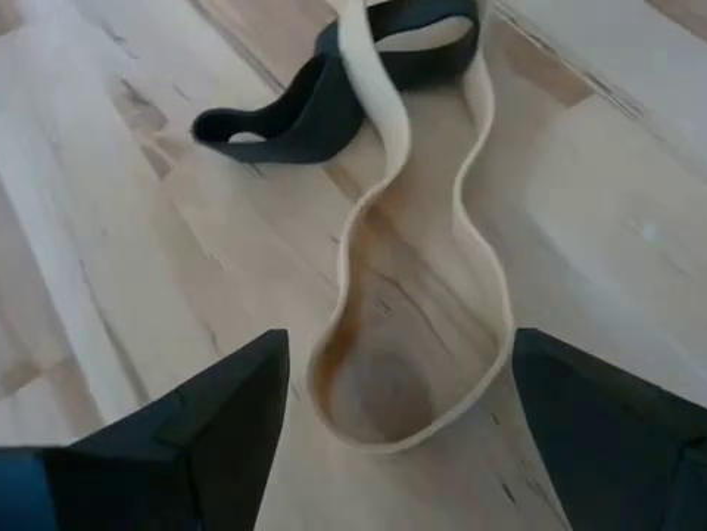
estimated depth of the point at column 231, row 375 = 8 cm
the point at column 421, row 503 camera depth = 11 cm
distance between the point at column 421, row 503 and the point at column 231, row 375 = 6 cm
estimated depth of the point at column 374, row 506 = 11 cm
